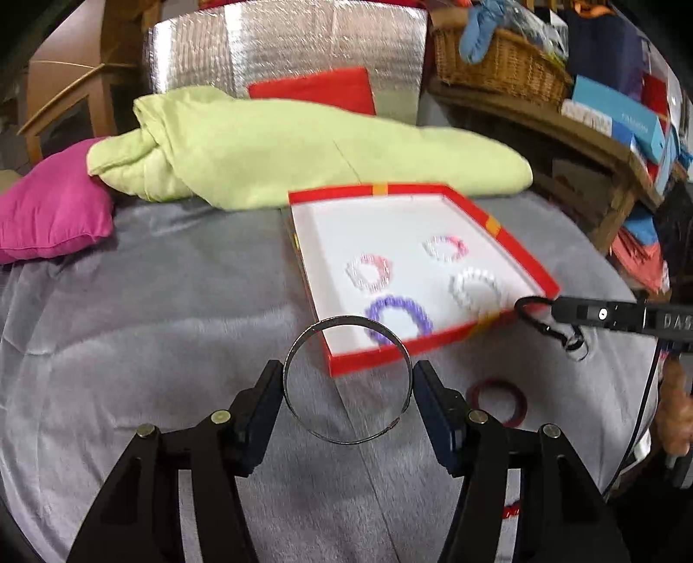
In camera coordinates, the spot at pixel (172,310) has a depth of 0.24 m.
The camera sees the spot at pixel (228,193) at a depth of 0.35 m.
Depth comparison of the spot at pixel (235,461) and the spot at pixel (392,137): the farther is the spot at pixel (392,137).
distance from the spot at pixel (172,310) to the spot at pixel (228,193) is roughly 0.20 m
The actual distance between the spot at pixel (235,461) and the spot at pixel (186,268) is close to 0.29 m.
